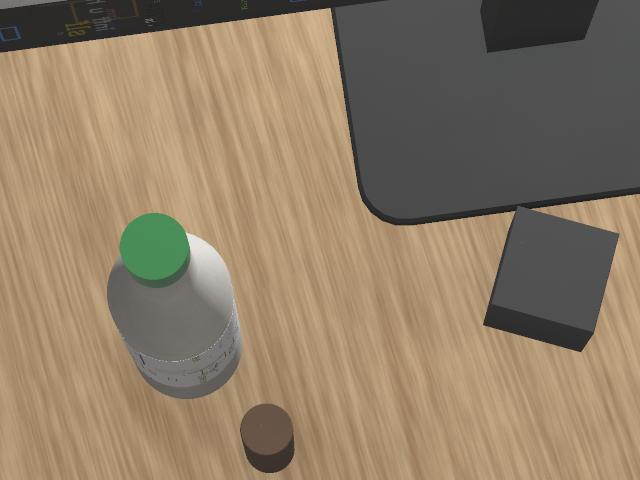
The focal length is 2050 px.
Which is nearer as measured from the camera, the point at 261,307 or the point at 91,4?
the point at 91,4

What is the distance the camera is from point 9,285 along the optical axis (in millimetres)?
1126

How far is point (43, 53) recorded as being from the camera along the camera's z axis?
3.799ft

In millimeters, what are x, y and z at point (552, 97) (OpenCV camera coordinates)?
(129, -79, 1141)

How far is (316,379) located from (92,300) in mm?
130

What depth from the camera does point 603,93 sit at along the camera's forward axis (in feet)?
3.75

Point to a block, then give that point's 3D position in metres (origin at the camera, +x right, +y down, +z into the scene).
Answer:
[551,279], at (0.121, 0.021, 1.070)

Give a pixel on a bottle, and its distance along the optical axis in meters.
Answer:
(174, 308), 0.945 meters

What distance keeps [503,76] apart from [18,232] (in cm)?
28.3

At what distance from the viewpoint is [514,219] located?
3.537 feet

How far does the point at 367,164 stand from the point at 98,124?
6.01 inches

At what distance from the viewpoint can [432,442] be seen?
3.628 ft

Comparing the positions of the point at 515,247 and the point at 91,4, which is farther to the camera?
the point at 515,247

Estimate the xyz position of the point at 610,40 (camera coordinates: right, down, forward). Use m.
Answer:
(0.163, -0.112, 1.149)

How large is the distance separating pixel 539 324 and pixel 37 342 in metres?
0.27

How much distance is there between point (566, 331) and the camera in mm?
1078

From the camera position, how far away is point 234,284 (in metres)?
1.13

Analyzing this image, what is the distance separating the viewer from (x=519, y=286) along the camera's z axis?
106.9 centimetres
